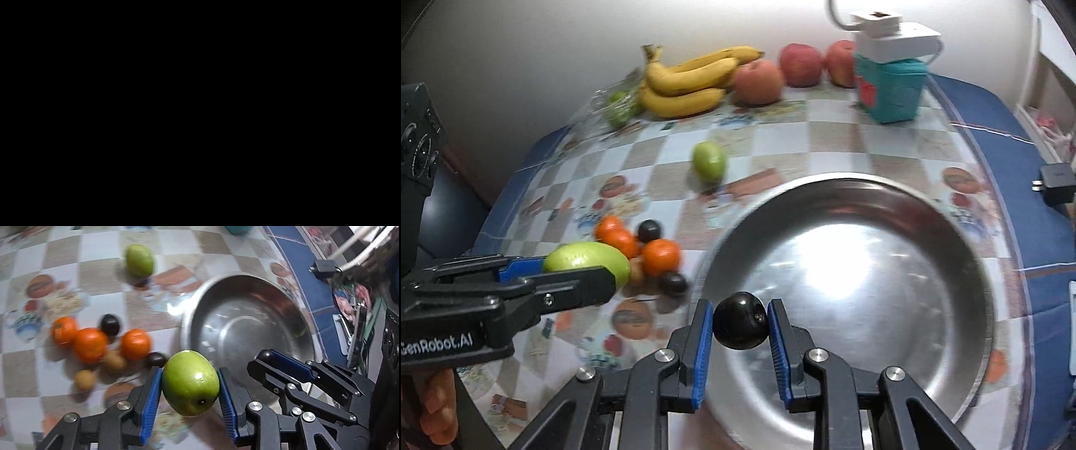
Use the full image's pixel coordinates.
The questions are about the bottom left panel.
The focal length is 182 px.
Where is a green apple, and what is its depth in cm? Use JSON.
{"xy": [190, 383], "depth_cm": 9.7}
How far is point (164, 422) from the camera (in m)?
0.19
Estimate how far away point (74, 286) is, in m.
0.22
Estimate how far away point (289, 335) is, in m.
0.29
